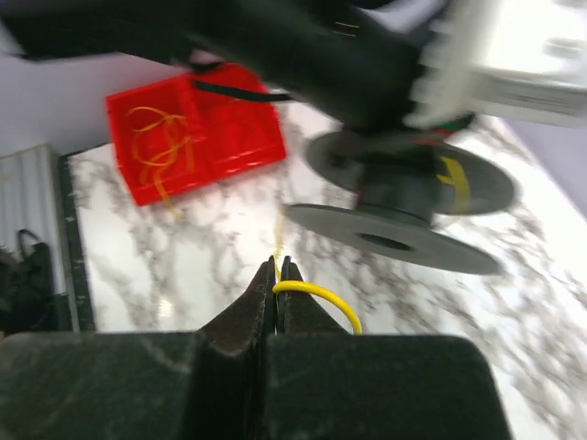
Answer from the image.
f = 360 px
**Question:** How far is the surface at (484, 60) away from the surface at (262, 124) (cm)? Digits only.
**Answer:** 52.3

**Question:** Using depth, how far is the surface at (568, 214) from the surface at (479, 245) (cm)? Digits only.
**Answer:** 15.2

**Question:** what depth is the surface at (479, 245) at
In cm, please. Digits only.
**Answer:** 52.1

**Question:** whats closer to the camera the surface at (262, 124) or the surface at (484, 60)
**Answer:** surface at (484, 60)

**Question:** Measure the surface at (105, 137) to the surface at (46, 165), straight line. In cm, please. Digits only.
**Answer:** 10.7

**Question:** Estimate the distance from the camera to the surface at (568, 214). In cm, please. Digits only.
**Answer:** 53.7

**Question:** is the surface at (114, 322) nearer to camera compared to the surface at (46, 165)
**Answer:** yes

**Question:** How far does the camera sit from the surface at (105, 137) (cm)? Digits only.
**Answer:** 64.9

